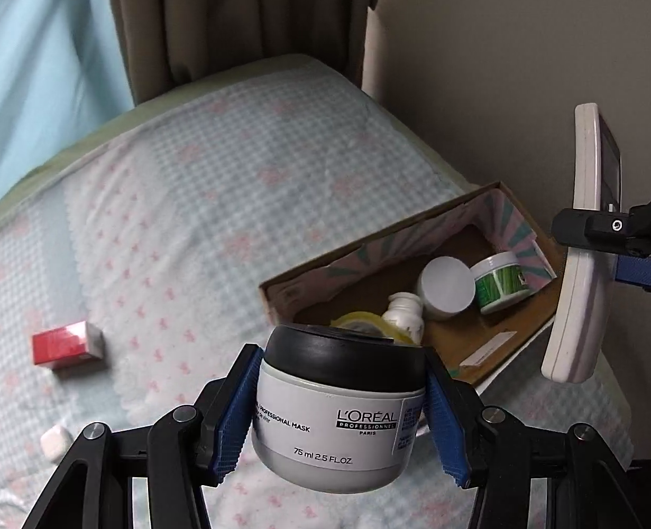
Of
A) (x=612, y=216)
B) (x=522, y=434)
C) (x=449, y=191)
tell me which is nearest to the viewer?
(x=522, y=434)

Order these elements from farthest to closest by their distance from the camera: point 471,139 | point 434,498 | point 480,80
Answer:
1. point 471,139
2. point 480,80
3. point 434,498

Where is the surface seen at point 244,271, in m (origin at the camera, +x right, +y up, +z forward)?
(-0.100, -0.009, 0.396)

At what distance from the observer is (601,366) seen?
36.0 cm

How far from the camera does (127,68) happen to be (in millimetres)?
504

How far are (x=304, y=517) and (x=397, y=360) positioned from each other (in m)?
0.316

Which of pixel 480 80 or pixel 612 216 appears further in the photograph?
pixel 480 80

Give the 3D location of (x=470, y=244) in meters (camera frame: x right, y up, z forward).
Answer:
(0.200, 0.028, 0.420)

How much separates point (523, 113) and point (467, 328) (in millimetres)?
417

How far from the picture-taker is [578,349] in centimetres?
11.7

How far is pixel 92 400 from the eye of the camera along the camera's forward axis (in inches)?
12.21

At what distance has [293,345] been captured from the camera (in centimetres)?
8.9

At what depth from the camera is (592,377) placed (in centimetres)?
33.6

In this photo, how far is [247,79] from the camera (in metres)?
0.560

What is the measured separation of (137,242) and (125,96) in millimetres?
555

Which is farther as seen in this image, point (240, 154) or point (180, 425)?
point (240, 154)

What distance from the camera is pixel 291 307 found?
347mm

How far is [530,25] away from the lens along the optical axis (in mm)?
350

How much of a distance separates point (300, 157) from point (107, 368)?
40.8 centimetres

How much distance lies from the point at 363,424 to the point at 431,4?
734 millimetres

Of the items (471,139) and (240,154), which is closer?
(240,154)

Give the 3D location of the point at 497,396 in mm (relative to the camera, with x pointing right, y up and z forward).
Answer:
(210, -162, 337)

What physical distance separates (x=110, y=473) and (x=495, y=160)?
728mm
